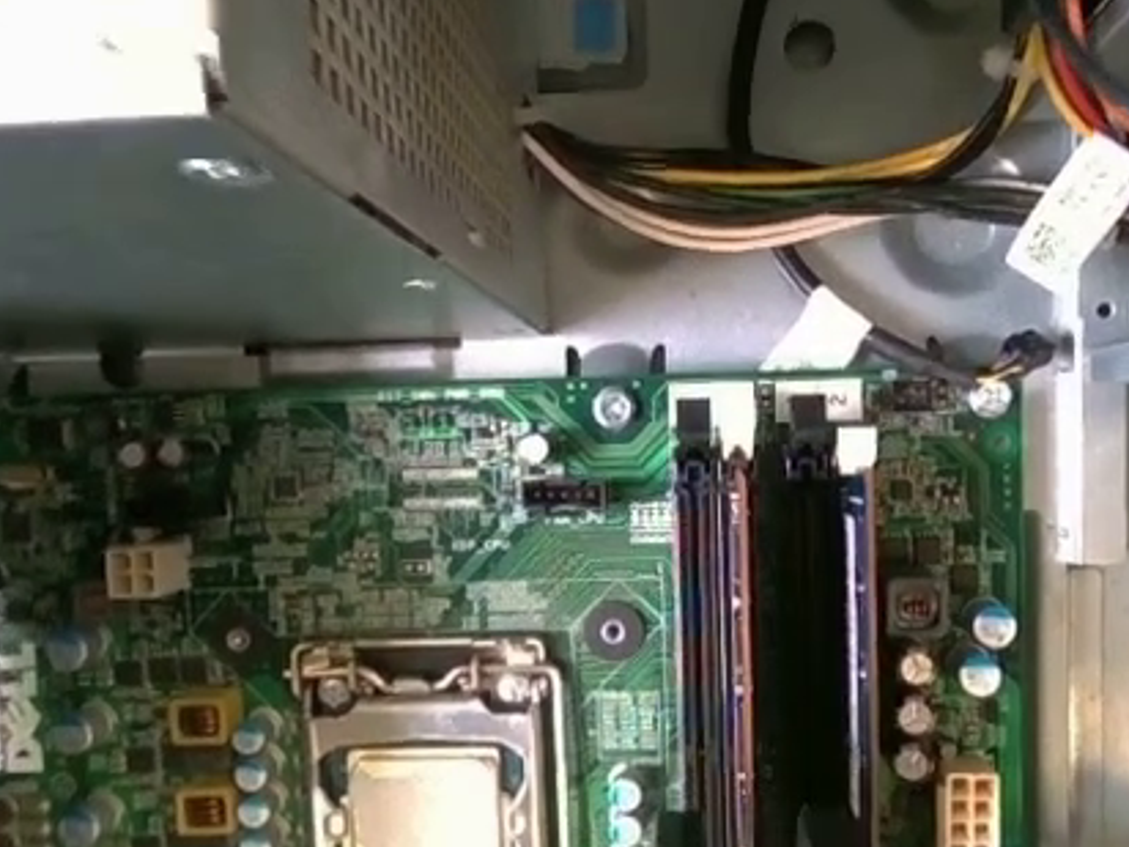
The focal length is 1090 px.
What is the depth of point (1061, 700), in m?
0.224
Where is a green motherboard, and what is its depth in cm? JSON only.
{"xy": [206, 634], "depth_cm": 21.5}
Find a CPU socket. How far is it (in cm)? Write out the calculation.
Location: (431, 730)
Edge pixels: (313, 802), (549, 792)
Span in pixels = √((549 − 313)² + (802 − 792)²) = 236 px
Real span ≈ 4.7 cm
Depth = focal length × real span ÷ span in pixels = 1090 × 4.7 ÷ 236 = 21.7 cm
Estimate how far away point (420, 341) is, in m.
0.215
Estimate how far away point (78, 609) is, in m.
0.213
